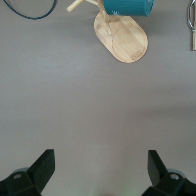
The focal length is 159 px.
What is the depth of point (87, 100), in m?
0.622
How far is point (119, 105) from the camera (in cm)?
62.1
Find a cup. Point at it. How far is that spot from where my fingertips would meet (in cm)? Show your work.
Where the fingertips would meet: pixel (101, 159), depth ≈ 16.4 cm
Cup: pixel (128, 7), depth ≈ 33.9 cm
Forward = object depth - fingertip depth = 33.9 - 16.4 = 17.5 cm
Right of the fingertips ≈ 4.8 cm
Down from the fingertips ≈ -26.2 cm
Distance = √(forward² + right² + down²) = √(17.5² + 4.8² + (-26.2)²) = 31.9 cm
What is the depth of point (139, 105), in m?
0.618
